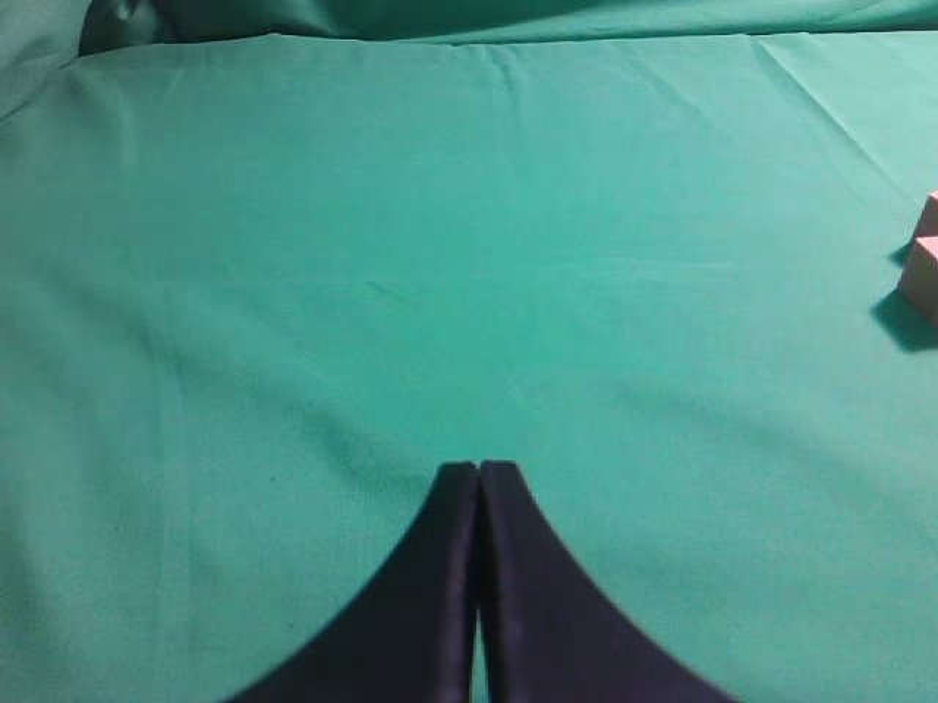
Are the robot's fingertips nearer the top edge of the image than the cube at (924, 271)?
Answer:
No.
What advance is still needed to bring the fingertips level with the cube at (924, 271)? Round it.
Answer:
~23cm.
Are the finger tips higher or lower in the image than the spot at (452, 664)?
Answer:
Higher.
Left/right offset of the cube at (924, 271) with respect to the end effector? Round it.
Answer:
Right 21cm.
